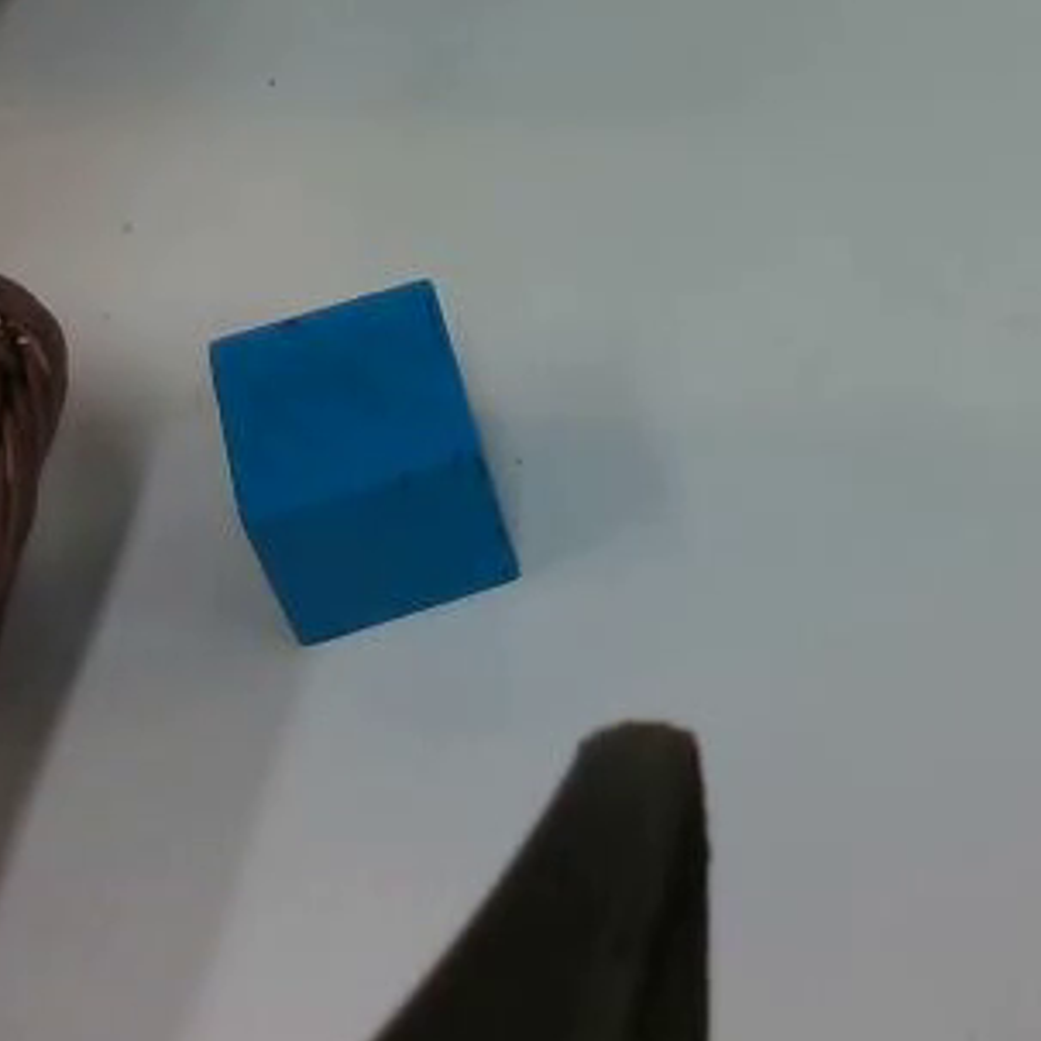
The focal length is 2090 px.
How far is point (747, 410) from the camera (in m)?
0.477
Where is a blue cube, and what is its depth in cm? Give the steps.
Position in the image: (359, 462)
Opposite edges: (311, 313), (402, 616)
Size in pixels = sqrt((402 - 311)^2 + (616 - 313)^2) = 316 px
True size ≈ 6.7 cm
Distance from the camera = focal length * true size / size in pixels = 2090 * 6.7 / 316 = 44.3 cm
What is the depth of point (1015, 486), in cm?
45.8
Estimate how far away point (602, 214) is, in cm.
51.9
